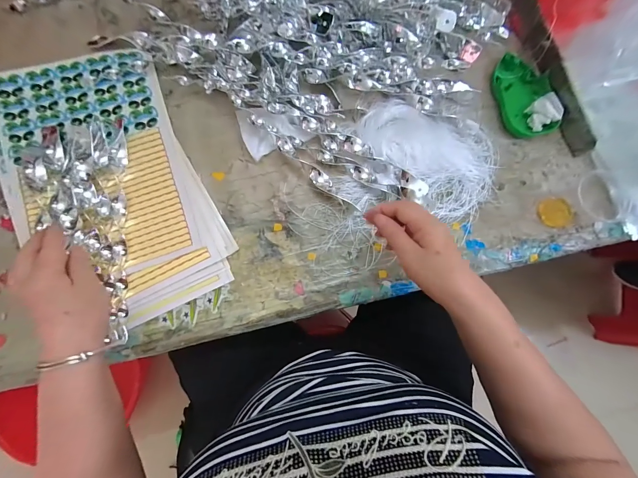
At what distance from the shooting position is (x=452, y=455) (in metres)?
0.199

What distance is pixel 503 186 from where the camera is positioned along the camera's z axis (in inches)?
16.92

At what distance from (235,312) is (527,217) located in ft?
1.458

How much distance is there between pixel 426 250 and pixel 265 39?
1.236 feet

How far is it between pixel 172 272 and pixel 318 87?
345mm

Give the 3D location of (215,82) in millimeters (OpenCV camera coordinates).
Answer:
(-143, -218, 396)

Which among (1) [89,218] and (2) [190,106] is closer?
(1) [89,218]

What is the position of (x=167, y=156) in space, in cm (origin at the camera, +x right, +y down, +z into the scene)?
(-21.2, -11.5, 39.8)

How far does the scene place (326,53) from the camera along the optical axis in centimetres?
40.3

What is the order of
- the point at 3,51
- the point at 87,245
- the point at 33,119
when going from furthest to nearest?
1. the point at 3,51
2. the point at 33,119
3. the point at 87,245

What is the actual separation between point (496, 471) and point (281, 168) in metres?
0.385

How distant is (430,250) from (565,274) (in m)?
1.265

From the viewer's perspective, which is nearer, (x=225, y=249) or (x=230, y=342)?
(x=225, y=249)

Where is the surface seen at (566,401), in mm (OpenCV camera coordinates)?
(236, 155, 272)

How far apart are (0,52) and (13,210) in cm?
28.4

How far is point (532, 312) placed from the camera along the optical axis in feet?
4.315

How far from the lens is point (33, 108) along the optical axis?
1.330 ft

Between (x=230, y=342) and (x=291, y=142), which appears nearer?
(x=291, y=142)

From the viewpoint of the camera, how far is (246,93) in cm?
40.0

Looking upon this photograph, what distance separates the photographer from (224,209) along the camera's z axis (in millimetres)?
399

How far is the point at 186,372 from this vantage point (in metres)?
0.449

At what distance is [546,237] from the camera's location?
1.362ft

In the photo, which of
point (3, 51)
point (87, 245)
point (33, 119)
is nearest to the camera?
point (87, 245)
